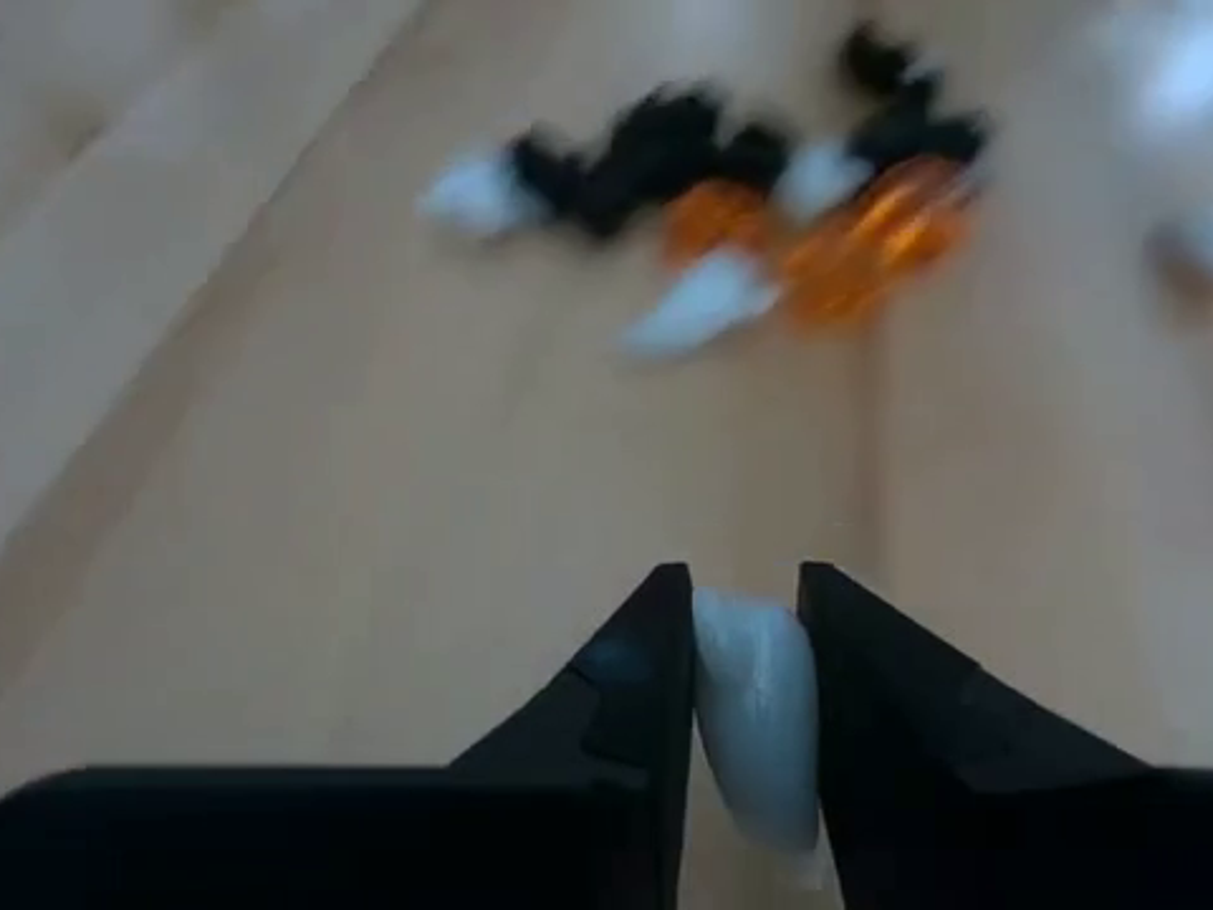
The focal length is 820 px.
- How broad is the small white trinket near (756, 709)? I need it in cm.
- That'd be about 1.3 centimeters.
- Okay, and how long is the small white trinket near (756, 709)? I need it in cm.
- 2.6 centimeters or so.
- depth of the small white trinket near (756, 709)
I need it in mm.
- That's 86 millimeters.
